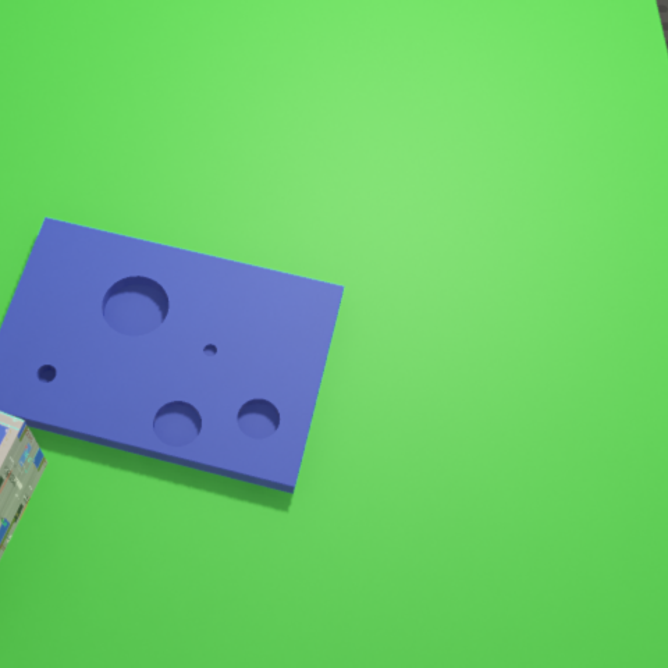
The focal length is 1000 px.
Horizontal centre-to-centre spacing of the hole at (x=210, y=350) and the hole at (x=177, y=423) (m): 0.052
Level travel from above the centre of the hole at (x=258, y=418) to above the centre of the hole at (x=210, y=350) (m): 0.054
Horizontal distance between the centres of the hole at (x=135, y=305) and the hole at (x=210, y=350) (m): 0.057
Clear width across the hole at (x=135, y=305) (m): 0.043
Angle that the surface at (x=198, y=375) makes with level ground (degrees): 0
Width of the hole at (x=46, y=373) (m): 0.012
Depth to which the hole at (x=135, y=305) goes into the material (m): 0.012
